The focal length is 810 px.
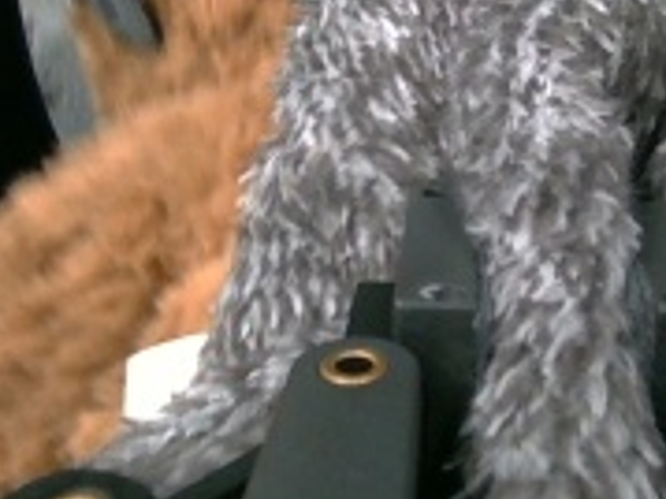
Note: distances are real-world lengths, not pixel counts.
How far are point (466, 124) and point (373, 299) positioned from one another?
23 millimetres

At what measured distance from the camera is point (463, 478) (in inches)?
2.91

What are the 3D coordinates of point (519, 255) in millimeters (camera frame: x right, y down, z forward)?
(19, 1, 79)

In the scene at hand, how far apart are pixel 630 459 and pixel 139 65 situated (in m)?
0.143

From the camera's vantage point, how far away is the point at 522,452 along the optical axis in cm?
7.0

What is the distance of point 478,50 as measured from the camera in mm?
98

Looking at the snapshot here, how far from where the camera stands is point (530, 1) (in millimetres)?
97

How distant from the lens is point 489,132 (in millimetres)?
89

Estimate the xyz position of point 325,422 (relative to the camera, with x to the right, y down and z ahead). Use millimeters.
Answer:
(0, 13, 66)

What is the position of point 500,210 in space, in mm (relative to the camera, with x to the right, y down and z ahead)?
(18, -4, 83)

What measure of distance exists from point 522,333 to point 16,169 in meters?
0.469

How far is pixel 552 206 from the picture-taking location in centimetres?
8.0

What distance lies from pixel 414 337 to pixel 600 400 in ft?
0.059

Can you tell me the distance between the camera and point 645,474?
0.067 m

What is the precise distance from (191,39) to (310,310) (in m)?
0.098

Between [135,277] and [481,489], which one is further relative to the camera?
[135,277]

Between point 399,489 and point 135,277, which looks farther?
point 135,277

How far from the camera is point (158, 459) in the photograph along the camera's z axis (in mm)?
93

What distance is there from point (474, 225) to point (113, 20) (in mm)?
118

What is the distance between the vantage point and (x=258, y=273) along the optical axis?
0.109 meters
